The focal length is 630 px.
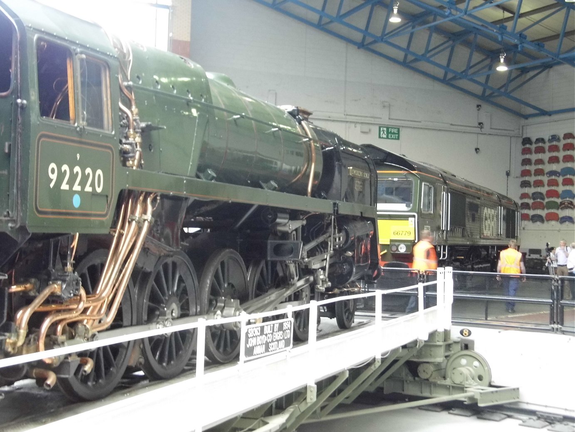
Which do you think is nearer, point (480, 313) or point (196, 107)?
point (196, 107)

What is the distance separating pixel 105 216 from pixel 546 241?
1012 inches

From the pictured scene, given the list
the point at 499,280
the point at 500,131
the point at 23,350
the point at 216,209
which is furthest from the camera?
the point at 500,131

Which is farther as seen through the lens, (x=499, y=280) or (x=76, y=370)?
(x=499, y=280)

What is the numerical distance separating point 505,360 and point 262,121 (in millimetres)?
7361

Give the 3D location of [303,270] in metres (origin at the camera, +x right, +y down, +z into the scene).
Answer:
(0.22, 0.73, 8.48)

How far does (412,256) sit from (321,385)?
5987mm

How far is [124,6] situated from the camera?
1616 cm

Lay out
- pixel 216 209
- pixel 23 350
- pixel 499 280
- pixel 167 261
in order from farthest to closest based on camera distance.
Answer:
1. pixel 499 280
2. pixel 216 209
3. pixel 167 261
4. pixel 23 350

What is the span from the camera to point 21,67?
12.8ft

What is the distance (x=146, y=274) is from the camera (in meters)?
5.50

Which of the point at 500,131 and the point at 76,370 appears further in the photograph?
the point at 500,131

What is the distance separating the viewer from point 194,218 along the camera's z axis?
712cm

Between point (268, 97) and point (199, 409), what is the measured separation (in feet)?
61.1

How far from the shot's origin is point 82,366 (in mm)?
4723

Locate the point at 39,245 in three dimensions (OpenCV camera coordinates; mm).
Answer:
(-1714, 202, 4367)

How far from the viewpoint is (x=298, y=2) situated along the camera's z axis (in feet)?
68.8

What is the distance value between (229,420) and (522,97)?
24329 mm

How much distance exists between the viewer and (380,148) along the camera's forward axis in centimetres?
1582

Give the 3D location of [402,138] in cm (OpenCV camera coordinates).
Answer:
(450, -302, 2478)

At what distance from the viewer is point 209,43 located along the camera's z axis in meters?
21.1

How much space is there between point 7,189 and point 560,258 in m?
15.0

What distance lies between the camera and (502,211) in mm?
22328
